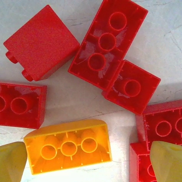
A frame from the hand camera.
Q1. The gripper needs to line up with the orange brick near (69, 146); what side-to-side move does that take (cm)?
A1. Left by 1.5cm

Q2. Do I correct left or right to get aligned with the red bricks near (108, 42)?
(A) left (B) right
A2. B

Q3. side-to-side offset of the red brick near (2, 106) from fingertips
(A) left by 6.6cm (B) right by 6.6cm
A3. A

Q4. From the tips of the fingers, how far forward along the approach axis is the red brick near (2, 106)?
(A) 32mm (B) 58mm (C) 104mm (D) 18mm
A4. A

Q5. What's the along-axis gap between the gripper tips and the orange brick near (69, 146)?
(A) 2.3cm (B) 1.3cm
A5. A

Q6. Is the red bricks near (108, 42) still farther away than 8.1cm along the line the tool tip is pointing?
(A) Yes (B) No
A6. B

